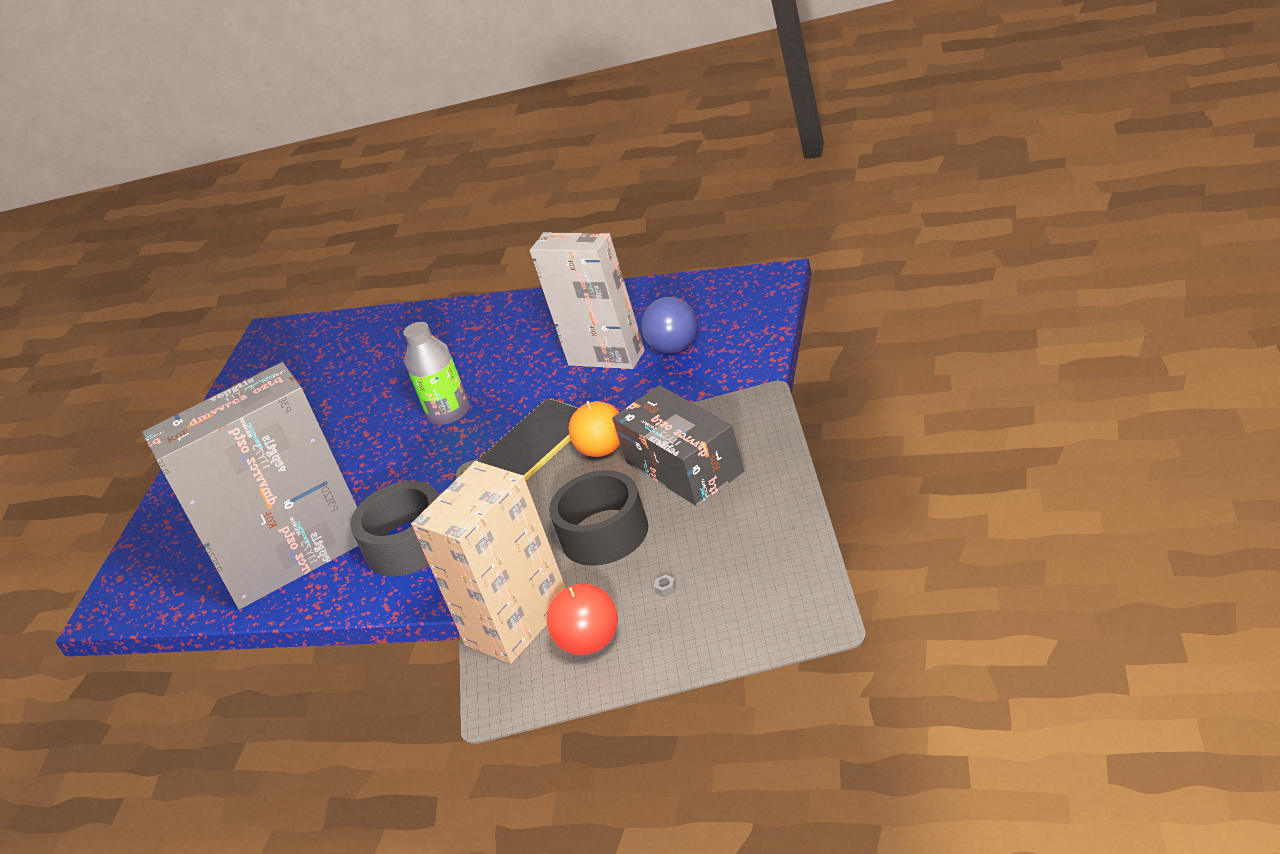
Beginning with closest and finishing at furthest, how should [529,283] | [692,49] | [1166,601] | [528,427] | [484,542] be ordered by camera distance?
1. [484,542]
2. [528,427]
3. [1166,601]
4. [529,283]
5. [692,49]

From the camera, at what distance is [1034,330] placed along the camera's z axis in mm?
2805

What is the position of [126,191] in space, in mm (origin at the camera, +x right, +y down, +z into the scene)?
(-1334, -612, 4206)

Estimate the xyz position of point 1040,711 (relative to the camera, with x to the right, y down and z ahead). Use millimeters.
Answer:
(533, 379, 2156)

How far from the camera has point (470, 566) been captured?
150.5cm

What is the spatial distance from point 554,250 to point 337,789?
37.43 inches

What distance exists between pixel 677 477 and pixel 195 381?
193.3 cm

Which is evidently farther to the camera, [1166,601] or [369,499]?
[1166,601]

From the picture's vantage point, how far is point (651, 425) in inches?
67.69

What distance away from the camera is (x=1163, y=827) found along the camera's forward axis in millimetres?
1972

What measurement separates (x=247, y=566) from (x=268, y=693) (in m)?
0.881

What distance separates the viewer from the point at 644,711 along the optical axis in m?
2.331

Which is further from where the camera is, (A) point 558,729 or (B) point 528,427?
(A) point 558,729

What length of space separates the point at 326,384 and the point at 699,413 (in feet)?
1.925

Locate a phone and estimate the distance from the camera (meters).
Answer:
(532, 440), 1.849 meters

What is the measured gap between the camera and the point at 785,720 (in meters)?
2.252

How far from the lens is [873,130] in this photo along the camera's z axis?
3.494m

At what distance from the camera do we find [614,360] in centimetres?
193.3
